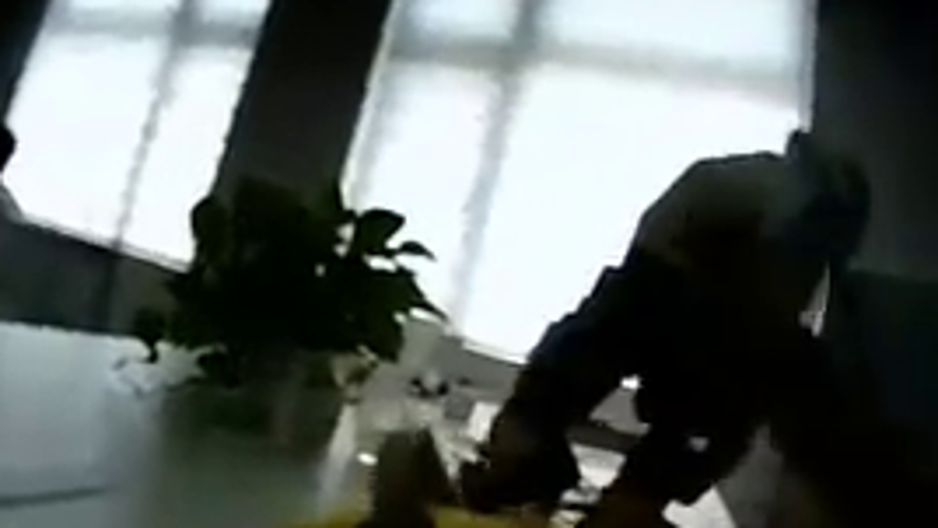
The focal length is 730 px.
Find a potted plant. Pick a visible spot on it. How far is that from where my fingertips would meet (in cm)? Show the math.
Where the fingertips would meet: at (385, 468), depth ≈ 12.4 cm
Potted plant: at (295, 295), depth ≈ 106.1 cm
Forward = object depth - fingertip depth = 106.1 - 12.4 = 93.7 cm
Right of the fingertips ≈ -15.0 cm
Down from the fingertips ≈ 10.9 cm
Distance = sqrt(forward^2 + right^2 + down^2) = sqrt(93.7^2 + (-15.0)^2 + 10.9^2) = 95.5 cm
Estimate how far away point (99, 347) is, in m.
1.23
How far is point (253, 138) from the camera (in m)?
3.33
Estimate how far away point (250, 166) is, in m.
3.29
